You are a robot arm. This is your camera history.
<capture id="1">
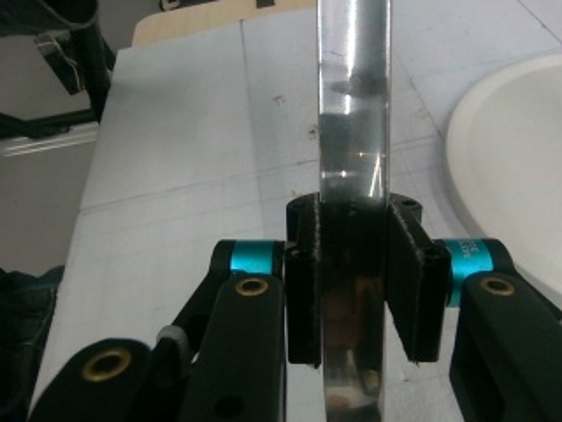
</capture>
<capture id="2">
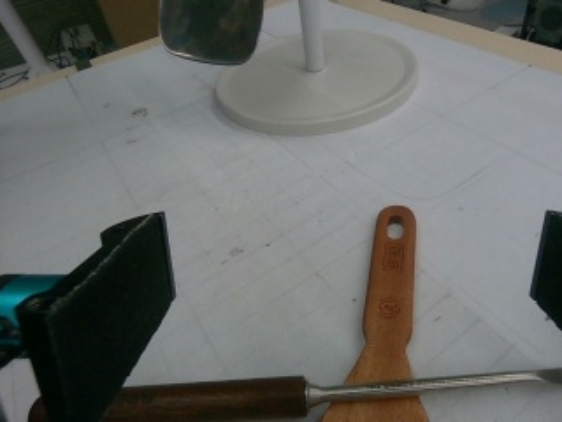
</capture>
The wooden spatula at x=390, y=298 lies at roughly 198 millimeters from the camera.
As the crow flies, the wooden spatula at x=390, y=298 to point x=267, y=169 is 151 millimeters.
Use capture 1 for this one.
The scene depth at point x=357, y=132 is 84 millimeters.
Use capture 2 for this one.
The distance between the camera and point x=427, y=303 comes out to 200 millimeters.
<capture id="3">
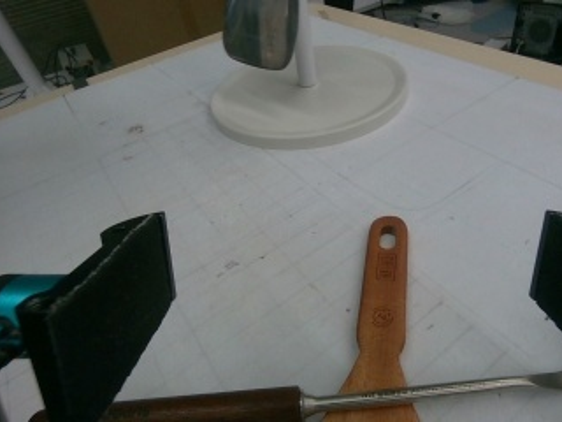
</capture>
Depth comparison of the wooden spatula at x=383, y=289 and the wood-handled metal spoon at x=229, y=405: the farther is the wooden spatula.
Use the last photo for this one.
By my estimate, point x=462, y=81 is 380 millimeters from the camera.
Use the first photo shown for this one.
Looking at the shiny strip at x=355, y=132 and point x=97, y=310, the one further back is point x=97, y=310.
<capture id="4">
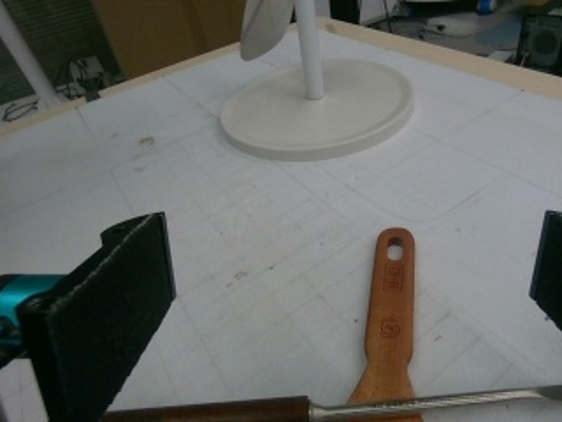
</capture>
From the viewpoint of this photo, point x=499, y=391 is 170 millimeters away.
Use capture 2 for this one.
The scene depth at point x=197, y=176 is 315 millimeters.
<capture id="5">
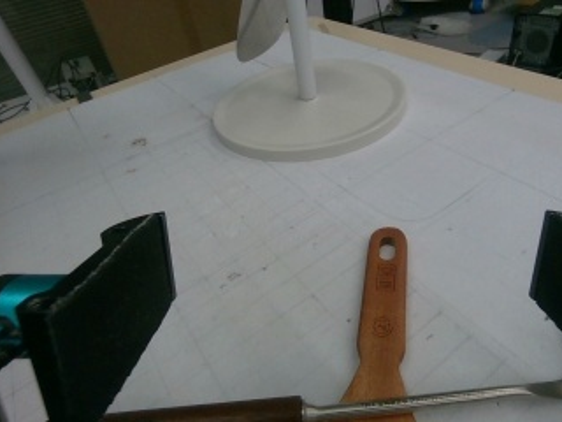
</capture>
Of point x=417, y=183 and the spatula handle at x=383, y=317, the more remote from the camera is point x=417, y=183.
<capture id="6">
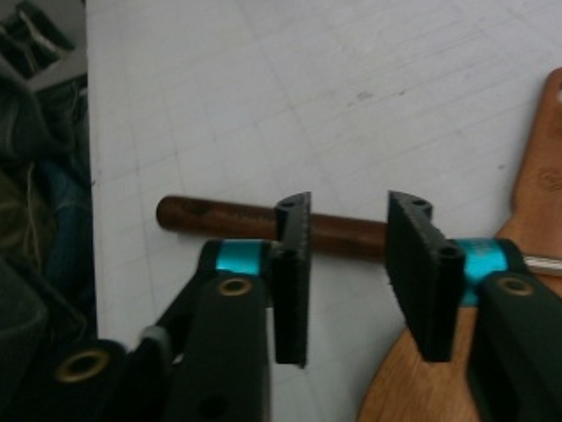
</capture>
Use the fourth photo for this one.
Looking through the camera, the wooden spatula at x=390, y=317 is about 202 millimeters away.
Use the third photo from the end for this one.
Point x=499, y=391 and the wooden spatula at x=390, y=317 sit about 60 millimeters from each other.
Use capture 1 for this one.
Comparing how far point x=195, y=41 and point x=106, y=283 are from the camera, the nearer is point x=106, y=283.
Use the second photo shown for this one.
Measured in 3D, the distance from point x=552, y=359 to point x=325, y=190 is 167 millimeters.
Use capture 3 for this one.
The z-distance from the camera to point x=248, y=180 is 318 millimeters.
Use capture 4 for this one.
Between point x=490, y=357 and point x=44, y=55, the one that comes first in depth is point x=490, y=357.
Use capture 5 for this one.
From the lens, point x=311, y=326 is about 218 millimeters away.
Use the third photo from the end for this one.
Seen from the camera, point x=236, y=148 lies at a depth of 381 millimeters.
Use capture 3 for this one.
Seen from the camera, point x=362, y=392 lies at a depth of 171 millimeters.
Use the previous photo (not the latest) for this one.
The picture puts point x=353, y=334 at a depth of 209 millimeters.
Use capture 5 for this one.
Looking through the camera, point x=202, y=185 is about 343 millimeters away.
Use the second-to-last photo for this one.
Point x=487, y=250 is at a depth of 233 millimeters.
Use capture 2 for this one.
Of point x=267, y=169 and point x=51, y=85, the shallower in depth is point x=267, y=169.
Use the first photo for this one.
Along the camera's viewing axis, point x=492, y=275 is 67 millimeters out.
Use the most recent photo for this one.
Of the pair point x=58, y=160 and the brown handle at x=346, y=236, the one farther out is point x=58, y=160.
